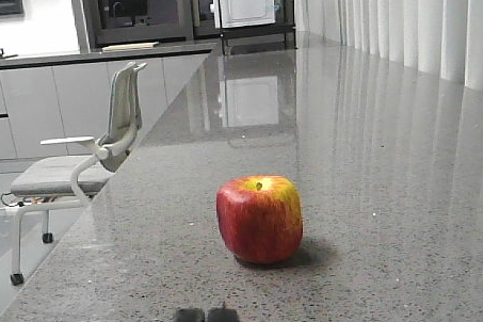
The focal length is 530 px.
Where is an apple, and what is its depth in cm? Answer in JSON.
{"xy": [260, 219], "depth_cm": 41.0}
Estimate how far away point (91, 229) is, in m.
0.546
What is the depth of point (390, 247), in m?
0.446
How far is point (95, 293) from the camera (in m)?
0.411
